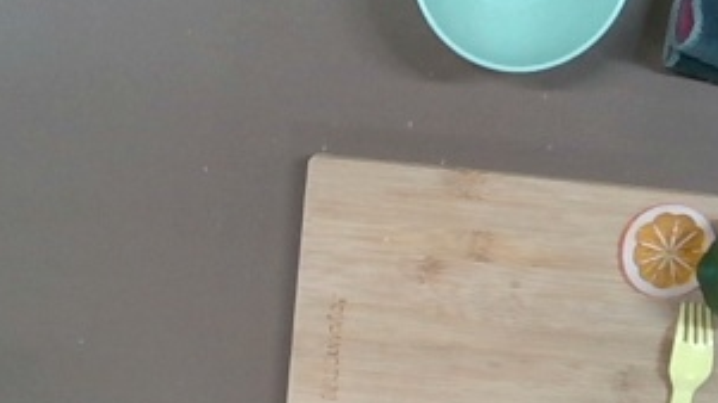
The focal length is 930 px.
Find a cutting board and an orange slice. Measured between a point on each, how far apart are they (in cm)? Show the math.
Cutting board: at (480, 389), depth ≈ 58.6 cm
Orange slice: at (666, 239), depth ≈ 55.5 cm
Difference in the image plane ≈ 14.4 cm
Depth difference = 58.6 - 55.5 = 3.1 cm
Total distance = √(difference in the image plane² + depth difference²) = √(14.4² + 3.1²) = 14.7 cm
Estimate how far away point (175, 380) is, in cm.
61.2
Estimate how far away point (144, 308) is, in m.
0.602
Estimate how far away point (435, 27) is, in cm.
50.3
